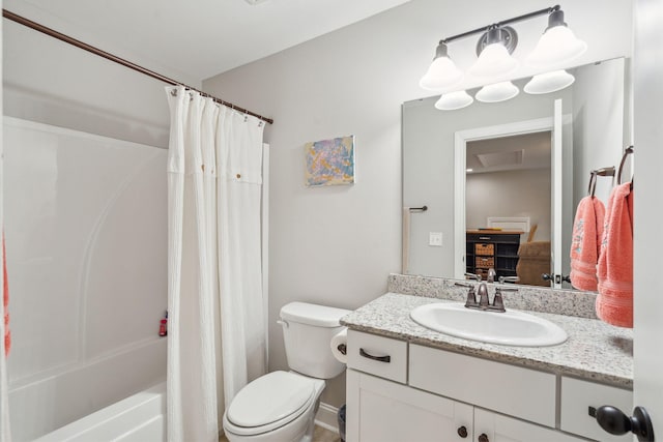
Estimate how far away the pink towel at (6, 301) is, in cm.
82.3
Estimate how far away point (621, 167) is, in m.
1.010
